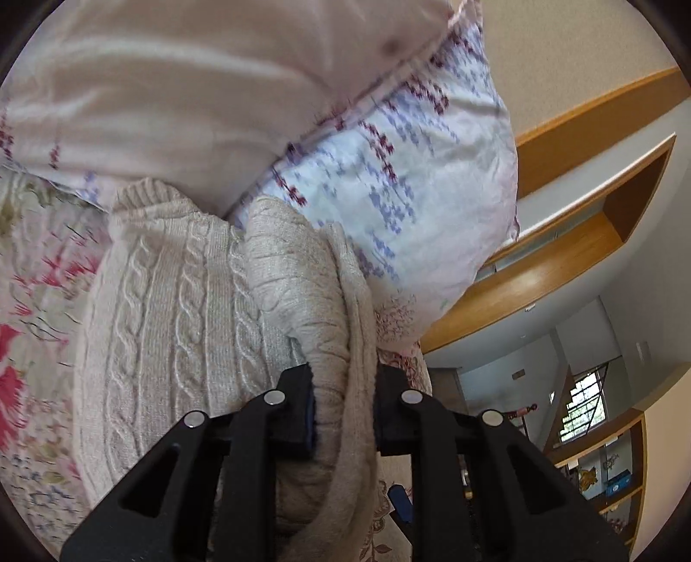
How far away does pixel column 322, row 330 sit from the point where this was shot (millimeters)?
112 mm

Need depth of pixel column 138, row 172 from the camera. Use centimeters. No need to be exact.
12 cm

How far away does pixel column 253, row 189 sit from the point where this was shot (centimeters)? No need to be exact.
21 cm

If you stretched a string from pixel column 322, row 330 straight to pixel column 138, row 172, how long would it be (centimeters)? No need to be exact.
16 cm

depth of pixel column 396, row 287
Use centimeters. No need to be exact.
31 cm

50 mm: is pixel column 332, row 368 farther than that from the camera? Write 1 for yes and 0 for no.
1

